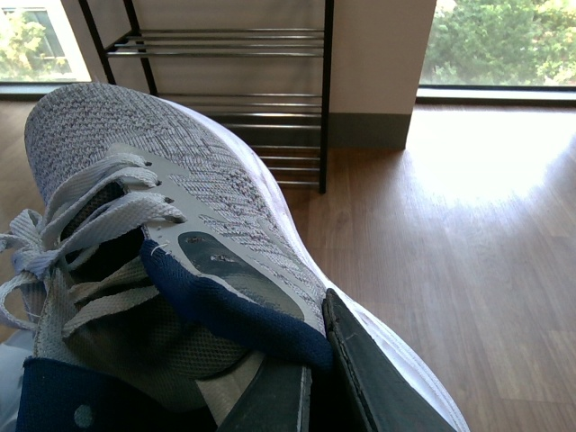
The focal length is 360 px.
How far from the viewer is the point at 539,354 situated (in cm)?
63.8

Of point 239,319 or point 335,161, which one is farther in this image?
point 335,161

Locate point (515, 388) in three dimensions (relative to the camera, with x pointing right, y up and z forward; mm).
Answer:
(380, -282, 594)

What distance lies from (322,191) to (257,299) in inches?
35.48

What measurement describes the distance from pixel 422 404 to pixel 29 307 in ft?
0.445

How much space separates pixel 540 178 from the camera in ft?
3.405

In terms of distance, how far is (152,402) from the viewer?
11.1cm

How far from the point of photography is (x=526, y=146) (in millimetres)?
1181

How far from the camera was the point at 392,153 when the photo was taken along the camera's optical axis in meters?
1.137

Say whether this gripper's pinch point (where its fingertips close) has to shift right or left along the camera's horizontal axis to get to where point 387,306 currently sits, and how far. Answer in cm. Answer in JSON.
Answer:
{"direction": "right", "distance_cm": 18.8}

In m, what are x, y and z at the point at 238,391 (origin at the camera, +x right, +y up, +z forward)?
(-0.011, -0.040, 0.082)

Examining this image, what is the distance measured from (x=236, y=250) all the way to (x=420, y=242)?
0.800 metres

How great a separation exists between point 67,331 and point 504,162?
1.260 meters

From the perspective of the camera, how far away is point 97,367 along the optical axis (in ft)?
0.363

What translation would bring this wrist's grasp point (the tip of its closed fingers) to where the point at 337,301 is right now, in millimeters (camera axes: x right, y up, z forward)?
(4, 3, -14)

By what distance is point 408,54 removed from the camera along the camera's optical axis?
37.71 inches

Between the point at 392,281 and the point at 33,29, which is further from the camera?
the point at 33,29

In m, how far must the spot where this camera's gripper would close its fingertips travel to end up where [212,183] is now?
0.066

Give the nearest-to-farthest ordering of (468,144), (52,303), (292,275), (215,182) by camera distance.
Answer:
1. (292,275)
2. (52,303)
3. (215,182)
4. (468,144)

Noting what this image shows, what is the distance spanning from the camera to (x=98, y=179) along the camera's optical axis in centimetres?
13.3

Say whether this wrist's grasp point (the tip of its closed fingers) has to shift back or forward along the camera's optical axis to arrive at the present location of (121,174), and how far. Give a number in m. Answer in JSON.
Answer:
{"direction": "forward", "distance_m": 0.026}

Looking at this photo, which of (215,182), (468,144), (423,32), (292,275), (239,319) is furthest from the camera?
(468,144)

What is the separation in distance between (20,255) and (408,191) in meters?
0.951

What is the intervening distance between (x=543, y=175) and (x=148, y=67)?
1.181m

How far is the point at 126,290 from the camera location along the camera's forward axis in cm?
11.3

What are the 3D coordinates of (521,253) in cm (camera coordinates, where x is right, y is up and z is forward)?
(53.3, -7.6, 81.1)

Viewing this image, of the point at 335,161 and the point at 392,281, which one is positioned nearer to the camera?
the point at 392,281
